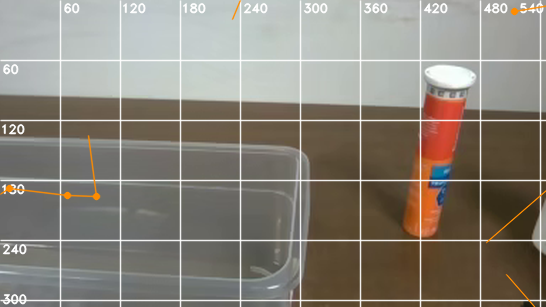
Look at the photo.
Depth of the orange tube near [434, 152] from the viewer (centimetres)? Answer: 34.5
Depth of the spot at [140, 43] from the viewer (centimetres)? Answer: 61.9
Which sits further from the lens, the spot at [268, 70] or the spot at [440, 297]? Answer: spot at [268, 70]
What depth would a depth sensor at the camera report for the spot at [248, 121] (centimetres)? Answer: 58.2
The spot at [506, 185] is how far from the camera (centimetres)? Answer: 45.0
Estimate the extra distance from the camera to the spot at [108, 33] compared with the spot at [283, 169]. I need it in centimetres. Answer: 30.3
